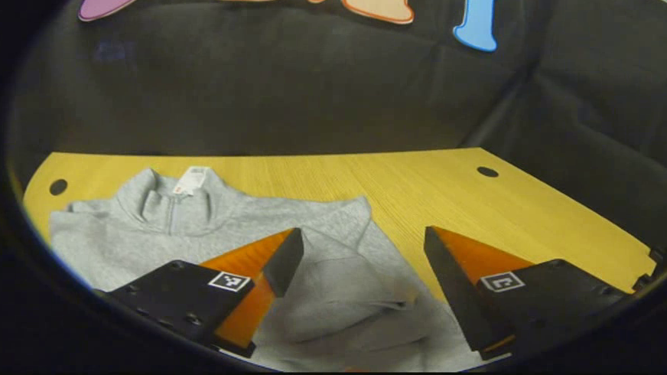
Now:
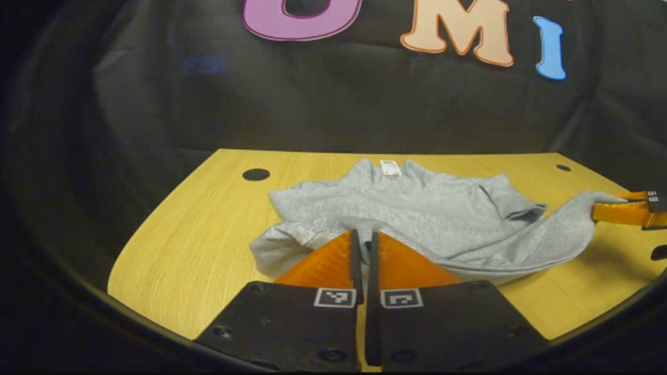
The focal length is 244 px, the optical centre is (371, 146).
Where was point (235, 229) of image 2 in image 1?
out of view
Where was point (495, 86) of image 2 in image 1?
[378, 49]
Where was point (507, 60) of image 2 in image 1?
[403, 16]
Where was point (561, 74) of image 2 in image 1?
[490, 44]
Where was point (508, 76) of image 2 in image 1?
[405, 38]
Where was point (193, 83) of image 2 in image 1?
out of view
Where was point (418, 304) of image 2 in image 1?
on the gripper
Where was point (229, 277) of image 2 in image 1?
out of view
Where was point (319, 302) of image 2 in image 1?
on the gripper
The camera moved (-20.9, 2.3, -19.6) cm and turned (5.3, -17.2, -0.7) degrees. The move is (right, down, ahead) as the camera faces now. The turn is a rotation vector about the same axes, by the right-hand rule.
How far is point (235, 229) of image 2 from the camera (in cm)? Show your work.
Same point in image 1: out of view, so can't triangulate
Depth ≈ 30.6 cm
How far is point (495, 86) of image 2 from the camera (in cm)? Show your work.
Same point in image 1: (378, 49)
Lens distortion: too large to triangulate
Depth ≈ 60.4 cm
